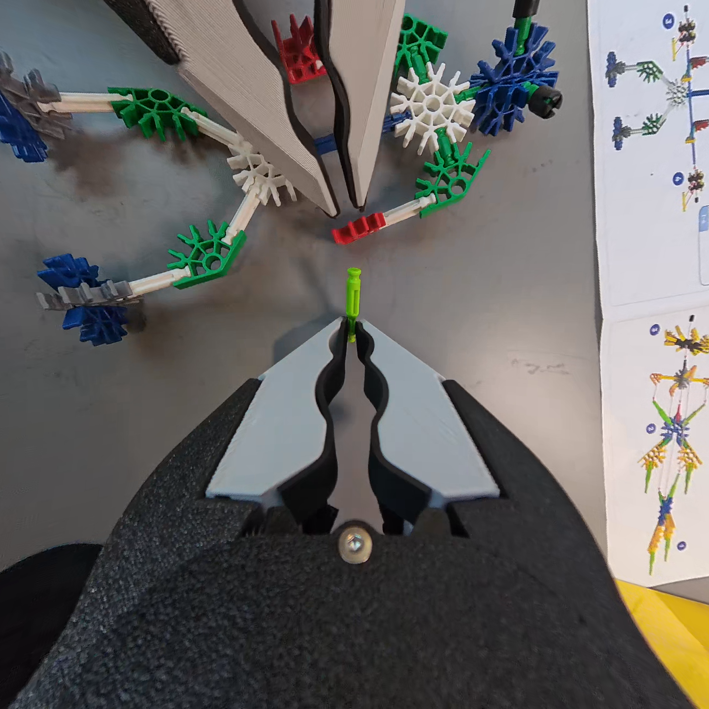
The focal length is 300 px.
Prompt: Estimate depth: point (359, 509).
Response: 172 mm

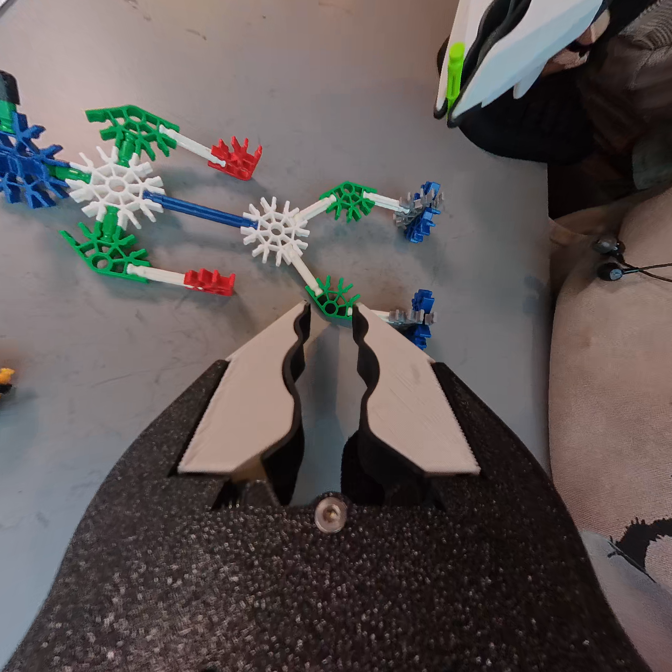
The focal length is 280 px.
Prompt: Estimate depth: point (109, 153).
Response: 152 mm

